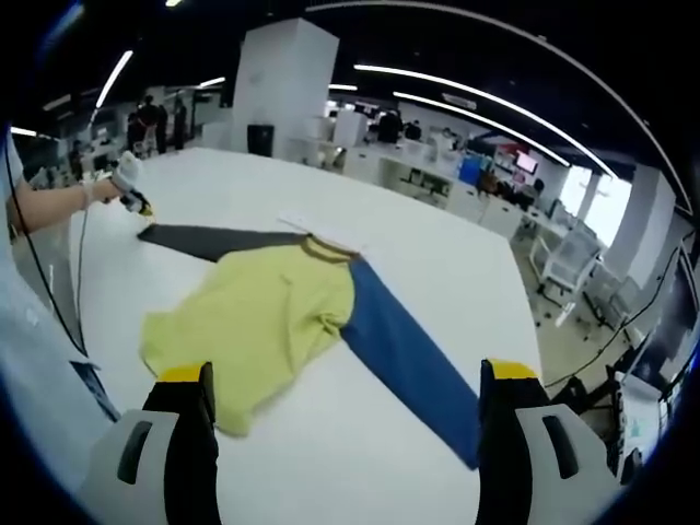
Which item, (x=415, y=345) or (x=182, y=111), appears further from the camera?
(x=182, y=111)

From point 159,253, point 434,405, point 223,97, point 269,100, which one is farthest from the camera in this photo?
point 223,97

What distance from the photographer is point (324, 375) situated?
27.6 centimetres

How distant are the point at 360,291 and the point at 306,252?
15.5 centimetres

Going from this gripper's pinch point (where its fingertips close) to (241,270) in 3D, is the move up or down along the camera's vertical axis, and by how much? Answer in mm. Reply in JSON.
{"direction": "up", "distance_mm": 42}

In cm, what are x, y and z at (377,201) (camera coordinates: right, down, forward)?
(12.3, -23.9, 87.4)

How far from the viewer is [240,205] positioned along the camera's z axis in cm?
65.5

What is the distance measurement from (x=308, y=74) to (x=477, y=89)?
3.274m

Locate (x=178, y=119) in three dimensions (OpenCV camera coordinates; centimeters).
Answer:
(-376.7, -323.9, 343.5)

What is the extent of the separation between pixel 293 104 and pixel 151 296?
3.084 metres

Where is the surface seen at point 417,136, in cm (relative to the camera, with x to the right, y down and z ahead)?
(183.4, -328.6, 514.6)

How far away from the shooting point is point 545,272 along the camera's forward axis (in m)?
1.345

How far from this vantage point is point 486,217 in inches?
75.54

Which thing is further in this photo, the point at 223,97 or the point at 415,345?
the point at 223,97

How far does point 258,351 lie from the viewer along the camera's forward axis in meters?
0.277

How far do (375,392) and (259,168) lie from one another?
1.109 m

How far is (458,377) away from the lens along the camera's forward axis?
0.291 m

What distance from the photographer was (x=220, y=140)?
1.771 m

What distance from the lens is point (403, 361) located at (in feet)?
1.012

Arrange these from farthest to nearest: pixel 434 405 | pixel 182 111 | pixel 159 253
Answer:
pixel 182 111
pixel 159 253
pixel 434 405

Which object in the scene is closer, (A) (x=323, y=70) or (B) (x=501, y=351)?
(B) (x=501, y=351)

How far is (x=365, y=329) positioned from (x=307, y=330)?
0.090 meters

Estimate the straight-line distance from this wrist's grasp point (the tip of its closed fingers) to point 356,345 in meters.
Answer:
0.205

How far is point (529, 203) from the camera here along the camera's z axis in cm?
178.0

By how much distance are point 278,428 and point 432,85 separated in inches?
253.39

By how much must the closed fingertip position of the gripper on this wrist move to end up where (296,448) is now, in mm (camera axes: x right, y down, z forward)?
(-65, 147, 61)

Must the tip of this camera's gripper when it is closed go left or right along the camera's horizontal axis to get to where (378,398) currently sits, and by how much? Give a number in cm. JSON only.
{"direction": "right", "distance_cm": 3.1}
